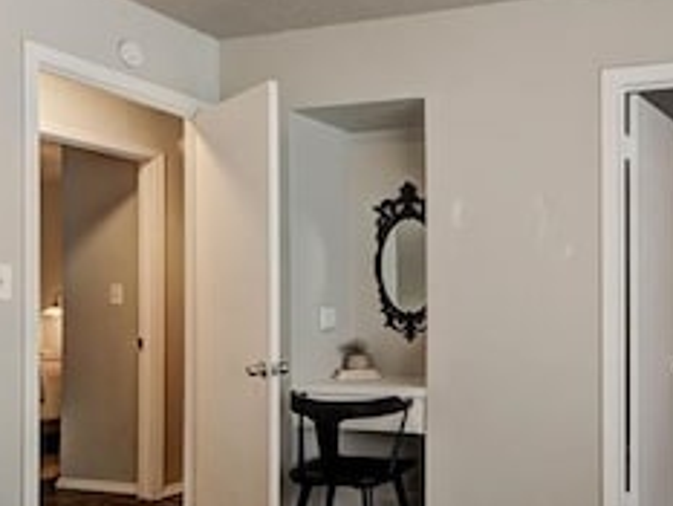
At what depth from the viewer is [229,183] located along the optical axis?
378 cm

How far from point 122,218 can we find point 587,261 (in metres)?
3.33

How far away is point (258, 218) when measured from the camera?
11.7 feet

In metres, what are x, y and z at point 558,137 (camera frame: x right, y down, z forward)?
(0.91, -0.47, 3.32)

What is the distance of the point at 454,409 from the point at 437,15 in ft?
5.56

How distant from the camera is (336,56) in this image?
3.95 metres

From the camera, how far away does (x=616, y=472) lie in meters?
3.09

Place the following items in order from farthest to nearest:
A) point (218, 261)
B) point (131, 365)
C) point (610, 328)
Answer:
point (131, 365), point (218, 261), point (610, 328)

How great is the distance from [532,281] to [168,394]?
9.25 feet

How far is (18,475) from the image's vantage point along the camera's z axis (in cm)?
321

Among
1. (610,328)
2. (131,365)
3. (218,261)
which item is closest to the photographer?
(610,328)

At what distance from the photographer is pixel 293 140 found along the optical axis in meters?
4.16

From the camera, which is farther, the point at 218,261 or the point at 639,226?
the point at 218,261

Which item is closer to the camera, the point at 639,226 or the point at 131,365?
the point at 639,226

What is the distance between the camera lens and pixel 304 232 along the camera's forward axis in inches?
169

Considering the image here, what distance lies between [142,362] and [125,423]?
1.59ft

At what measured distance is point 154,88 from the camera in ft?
12.7

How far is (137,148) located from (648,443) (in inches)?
134

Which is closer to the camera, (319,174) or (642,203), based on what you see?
(642,203)

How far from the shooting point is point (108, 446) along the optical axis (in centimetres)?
565

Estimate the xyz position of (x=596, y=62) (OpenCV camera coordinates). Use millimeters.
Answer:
(1047, -763, 3252)

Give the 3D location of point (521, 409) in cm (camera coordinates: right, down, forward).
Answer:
(77, 65, 334)

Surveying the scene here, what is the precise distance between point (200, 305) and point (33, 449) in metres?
1.00
